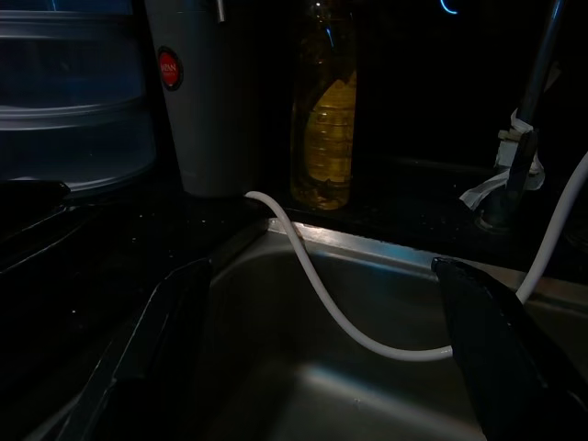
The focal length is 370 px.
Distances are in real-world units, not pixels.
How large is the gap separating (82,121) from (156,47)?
13.9 cm

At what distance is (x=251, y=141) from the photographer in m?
0.47

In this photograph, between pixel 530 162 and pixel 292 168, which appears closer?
pixel 530 162

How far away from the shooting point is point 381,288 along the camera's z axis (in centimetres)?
41.5

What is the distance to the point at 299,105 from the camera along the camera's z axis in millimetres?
450

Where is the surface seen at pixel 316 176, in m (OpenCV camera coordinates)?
(0.028, -0.045, 0.468)

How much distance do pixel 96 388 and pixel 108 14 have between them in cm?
52.4

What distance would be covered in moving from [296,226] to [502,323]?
1.257 feet

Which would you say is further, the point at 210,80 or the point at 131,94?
the point at 131,94

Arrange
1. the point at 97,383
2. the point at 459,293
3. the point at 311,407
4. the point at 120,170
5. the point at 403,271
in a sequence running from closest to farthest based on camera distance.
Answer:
the point at 97,383
the point at 459,293
the point at 403,271
the point at 311,407
the point at 120,170

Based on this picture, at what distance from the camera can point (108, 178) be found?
1.678 feet

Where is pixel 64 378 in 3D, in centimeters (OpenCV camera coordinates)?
(-15.8, 11.5, 25.4)

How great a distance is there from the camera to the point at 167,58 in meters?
0.41

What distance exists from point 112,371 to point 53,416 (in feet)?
0.81

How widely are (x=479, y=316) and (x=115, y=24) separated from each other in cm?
54.0

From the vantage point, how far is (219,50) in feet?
1.33

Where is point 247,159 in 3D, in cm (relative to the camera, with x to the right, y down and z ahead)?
(-6.0, -6.8, 47.7)

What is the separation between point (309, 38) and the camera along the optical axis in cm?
39.8

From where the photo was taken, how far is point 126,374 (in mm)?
63

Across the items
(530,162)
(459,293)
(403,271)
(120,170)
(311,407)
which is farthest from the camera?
(120,170)

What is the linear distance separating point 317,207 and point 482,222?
190 mm

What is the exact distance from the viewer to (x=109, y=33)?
0.47 meters

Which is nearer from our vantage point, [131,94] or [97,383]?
[97,383]
